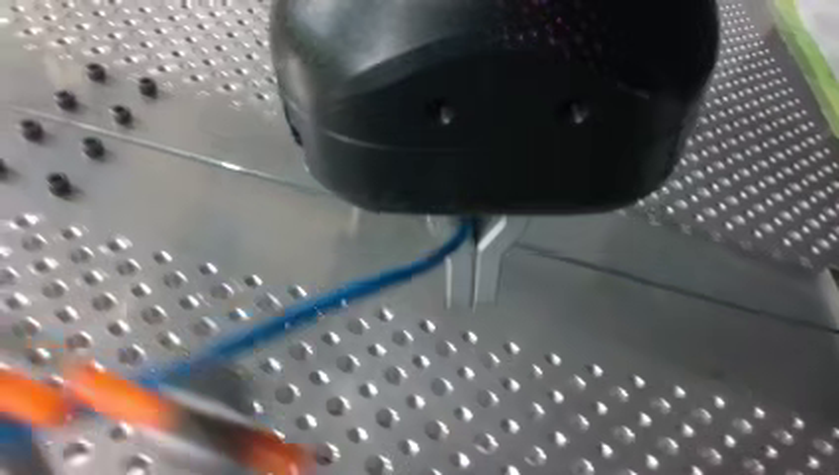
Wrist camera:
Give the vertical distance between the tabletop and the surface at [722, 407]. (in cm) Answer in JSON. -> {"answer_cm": 0.0}
